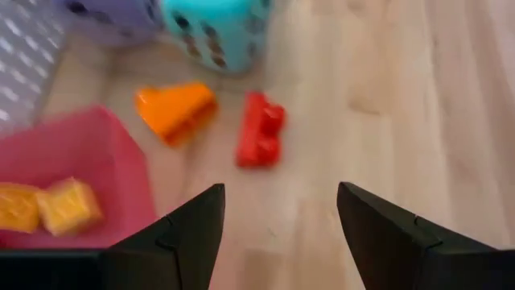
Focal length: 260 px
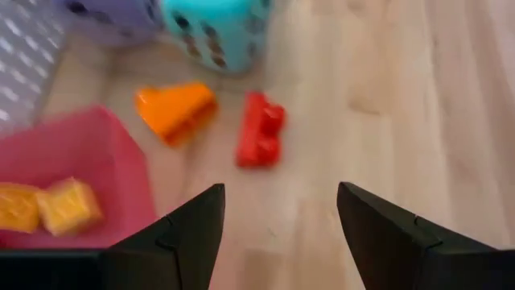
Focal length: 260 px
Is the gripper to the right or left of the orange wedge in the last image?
right

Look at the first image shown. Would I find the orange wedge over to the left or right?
left

